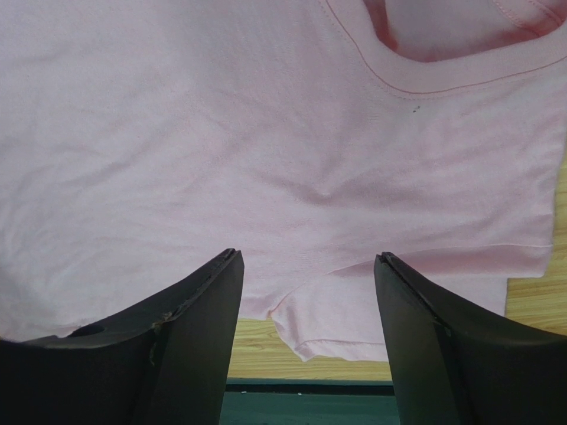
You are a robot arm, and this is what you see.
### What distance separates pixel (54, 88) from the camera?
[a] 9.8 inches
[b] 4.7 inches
a

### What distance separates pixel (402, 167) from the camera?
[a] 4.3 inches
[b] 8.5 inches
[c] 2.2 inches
b

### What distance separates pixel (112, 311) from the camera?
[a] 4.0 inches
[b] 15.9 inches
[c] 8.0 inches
b

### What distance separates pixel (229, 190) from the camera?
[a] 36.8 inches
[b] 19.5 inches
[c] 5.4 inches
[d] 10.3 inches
d

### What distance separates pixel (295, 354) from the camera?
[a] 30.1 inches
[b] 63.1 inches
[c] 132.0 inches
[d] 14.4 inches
d

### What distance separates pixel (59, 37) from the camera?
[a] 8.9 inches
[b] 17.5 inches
a

